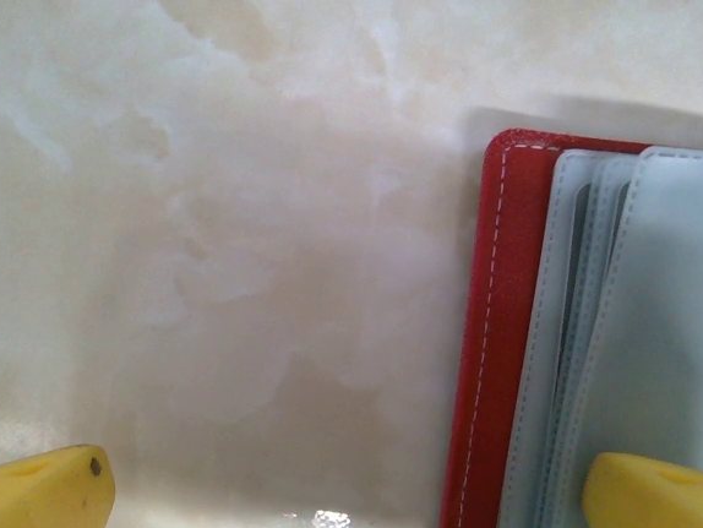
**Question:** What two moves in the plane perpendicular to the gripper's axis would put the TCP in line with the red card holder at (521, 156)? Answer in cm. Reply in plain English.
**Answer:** You'd move 3.3 cm right and 5.6 cm up.

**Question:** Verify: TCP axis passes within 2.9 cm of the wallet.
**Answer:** No

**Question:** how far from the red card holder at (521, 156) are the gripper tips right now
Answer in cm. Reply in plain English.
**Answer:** I'd put it at 7.0 cm.

